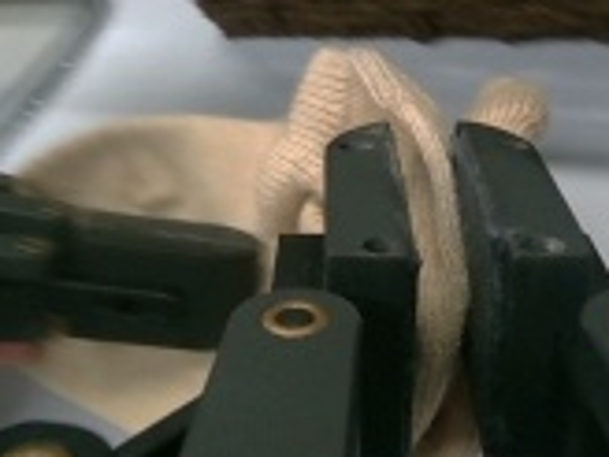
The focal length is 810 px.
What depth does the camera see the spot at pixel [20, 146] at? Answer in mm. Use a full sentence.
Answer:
The spot at pixel [20, 146] sits 286 millimetres from the camera.
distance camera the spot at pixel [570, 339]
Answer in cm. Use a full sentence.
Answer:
The camera is separated from the spot at pixel [570, 339] by 7.5 centimetres.
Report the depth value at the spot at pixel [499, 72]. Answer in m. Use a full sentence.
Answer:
The spot at pixel [499, 72] sits 0.209 metres from the camera.
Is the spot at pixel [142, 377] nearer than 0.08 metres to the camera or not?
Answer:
no
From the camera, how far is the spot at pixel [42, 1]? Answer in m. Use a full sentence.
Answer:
The spot at pixel [42, 1] appears at a camera distance of 0.352 metres.
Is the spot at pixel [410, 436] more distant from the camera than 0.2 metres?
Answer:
no
